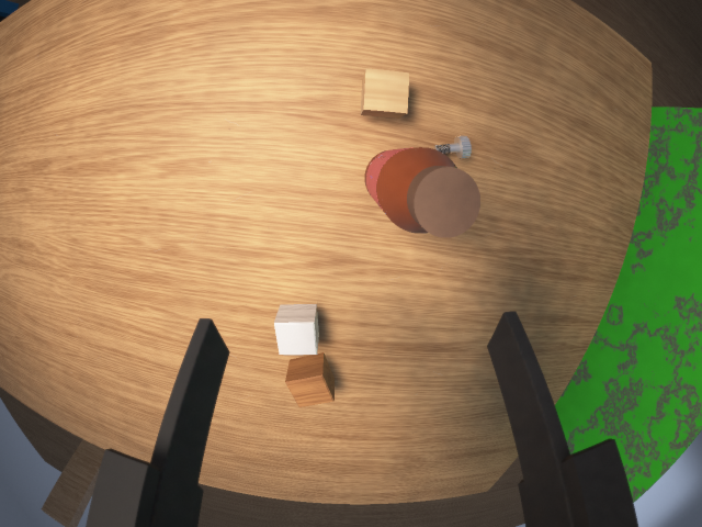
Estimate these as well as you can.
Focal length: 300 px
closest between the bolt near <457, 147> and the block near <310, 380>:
bolt
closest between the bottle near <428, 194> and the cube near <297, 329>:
bottle
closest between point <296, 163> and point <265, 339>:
point <296, 163>
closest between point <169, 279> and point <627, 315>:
point <169, 279>
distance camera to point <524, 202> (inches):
9.8
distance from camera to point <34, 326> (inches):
11.0
